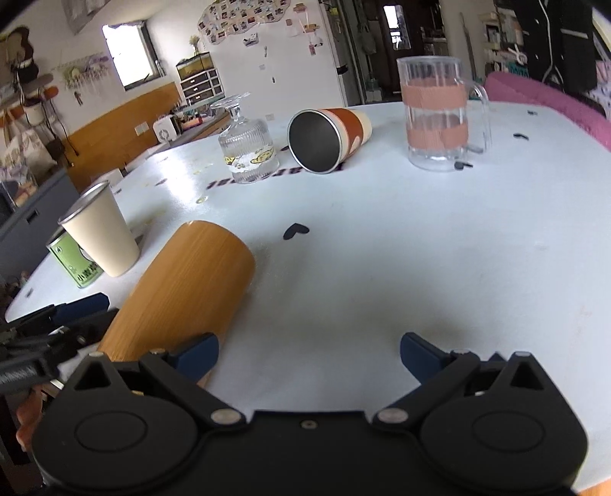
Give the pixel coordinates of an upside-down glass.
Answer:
[248,149]

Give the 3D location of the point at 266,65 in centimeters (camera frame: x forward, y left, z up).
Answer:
(208.4, 40.8, 180.2)

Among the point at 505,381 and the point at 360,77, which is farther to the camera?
the point at 360,77

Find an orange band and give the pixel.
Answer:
(347,124)

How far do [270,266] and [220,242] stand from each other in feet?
0.24

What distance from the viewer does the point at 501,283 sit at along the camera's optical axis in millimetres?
165

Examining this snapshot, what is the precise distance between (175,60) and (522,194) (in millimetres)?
3186

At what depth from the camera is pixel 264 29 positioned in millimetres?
1832

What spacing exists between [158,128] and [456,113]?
100.55 inches

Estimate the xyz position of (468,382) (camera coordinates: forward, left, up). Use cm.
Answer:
(7.6, -5.1, -3.8)

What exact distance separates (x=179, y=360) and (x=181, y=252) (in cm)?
8.6

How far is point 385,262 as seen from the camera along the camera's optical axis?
0.21m

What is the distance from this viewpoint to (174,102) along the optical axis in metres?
2.34

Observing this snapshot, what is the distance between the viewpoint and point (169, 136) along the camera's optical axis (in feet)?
6.78

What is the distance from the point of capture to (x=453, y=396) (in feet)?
0.22

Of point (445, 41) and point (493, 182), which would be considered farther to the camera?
point (445, 41)

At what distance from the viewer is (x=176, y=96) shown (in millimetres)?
2354

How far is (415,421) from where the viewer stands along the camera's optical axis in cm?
5.4

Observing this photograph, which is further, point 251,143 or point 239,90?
point 239,90
